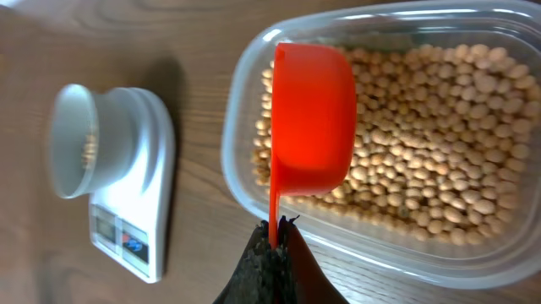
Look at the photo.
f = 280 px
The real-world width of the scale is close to 5.2 inches.
